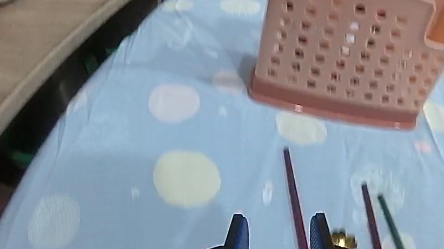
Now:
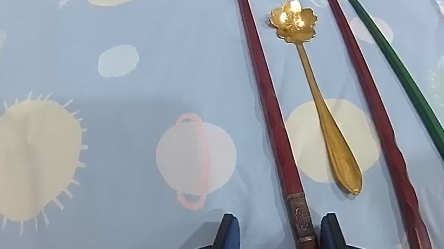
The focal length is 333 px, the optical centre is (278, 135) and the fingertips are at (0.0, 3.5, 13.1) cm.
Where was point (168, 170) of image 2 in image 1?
out of view
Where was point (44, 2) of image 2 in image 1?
[114, 181]
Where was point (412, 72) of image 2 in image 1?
out of view
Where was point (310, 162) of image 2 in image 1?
out of view
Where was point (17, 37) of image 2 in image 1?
[93, 219]
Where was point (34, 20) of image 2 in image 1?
[108, 203]
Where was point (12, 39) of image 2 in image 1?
[88, 219]
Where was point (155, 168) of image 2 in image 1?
out of view
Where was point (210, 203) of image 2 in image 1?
out of view
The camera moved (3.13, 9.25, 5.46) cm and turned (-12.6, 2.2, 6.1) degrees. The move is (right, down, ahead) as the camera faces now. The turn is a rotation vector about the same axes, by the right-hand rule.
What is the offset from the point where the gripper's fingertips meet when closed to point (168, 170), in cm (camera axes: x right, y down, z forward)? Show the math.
Match in image 1: out of view, so can't triangulate
Depth ≈ 13.3 cm
Right of the camera ≈ -4.6 cm
Down from the camera ≈ 1.5 cm
Offset = (right, down, depth) - fingertips = (-4.6, 1.5, 13.3) - (0.0, 3.5, 13.1) = (-4.6, -2.0, 0.2) cm
Between the fingers? no
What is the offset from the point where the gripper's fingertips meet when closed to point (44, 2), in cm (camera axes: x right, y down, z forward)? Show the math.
Match in image 1: (114, 181)
Lens distortion: too large to triangulate
Depth ≈ 18.0 cm
Right of the camera ≈ -16.7 cm
Down from the camera ≈ -9.5 cm
Offset = (right, down, depth) - fingertips = (-16.7, -9.5, 18.0) - (0.0, 3.5, 13.1) = (-16.7, -13.0, 4.9) cm
Between the fingers? no
